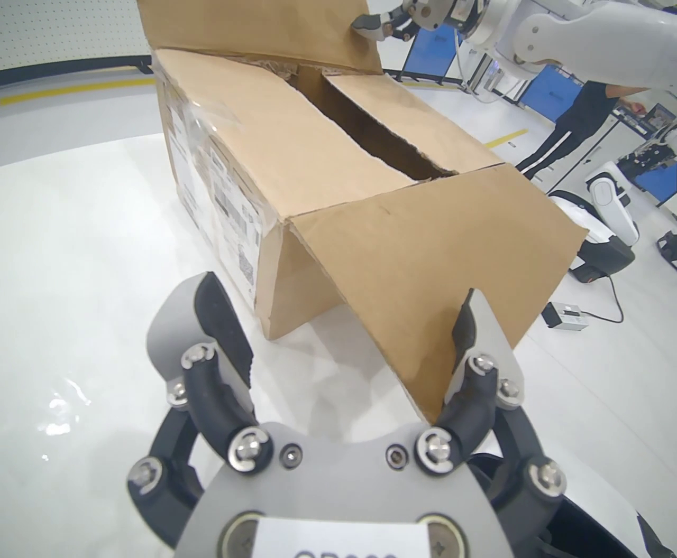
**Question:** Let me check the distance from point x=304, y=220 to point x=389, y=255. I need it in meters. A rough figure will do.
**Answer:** 0.05 m

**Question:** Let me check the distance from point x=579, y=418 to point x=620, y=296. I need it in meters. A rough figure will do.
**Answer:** 1.35 m

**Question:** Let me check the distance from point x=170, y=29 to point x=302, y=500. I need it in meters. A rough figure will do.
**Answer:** 0.35 m

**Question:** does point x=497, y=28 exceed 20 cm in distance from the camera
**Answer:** Yep

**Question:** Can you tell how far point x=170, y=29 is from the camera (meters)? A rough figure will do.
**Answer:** 0.21 m

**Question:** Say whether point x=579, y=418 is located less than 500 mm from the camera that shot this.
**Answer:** Nope

